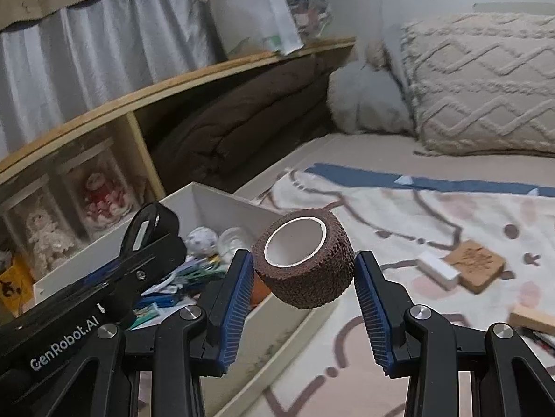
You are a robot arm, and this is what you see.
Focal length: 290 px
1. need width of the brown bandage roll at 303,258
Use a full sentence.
The real-world width of the brown bandage roll at 303,258 is close to 3.9 cm.
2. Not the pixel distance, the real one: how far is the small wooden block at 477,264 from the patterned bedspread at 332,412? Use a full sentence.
The patterned bedspread at 332,412 lies at a distance from the small wooden block at 477,264 of about 24.6 cm.
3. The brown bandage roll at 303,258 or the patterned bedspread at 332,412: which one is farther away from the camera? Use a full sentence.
Of the pair the brown bandage roll at 303,258 and the patterned bedspread at 332,412, the one farther out is the patterned bedspread.
